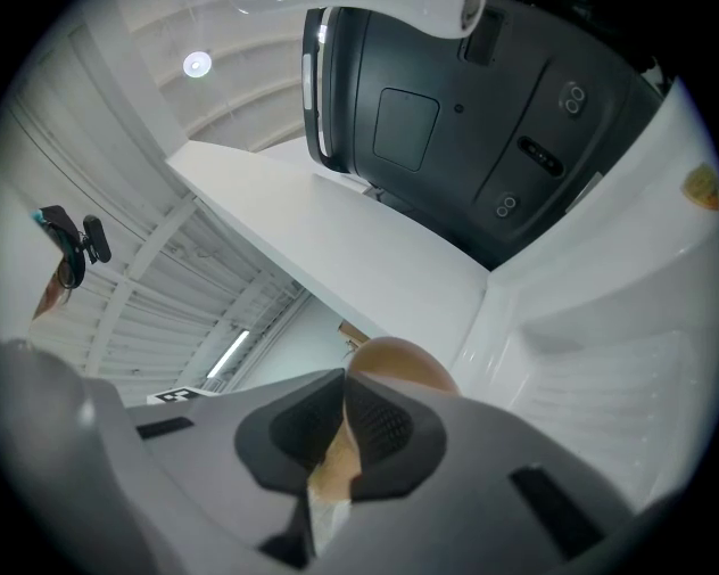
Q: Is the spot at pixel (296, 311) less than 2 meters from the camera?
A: No.
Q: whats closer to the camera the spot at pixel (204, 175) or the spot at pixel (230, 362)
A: spot at pixel (204, 175)
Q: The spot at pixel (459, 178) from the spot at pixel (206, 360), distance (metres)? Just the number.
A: 4.11
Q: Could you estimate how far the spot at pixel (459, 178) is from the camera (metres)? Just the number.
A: 0.29
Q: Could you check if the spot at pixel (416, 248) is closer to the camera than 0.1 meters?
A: No.
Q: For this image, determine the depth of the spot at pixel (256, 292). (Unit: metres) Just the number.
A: 2.81
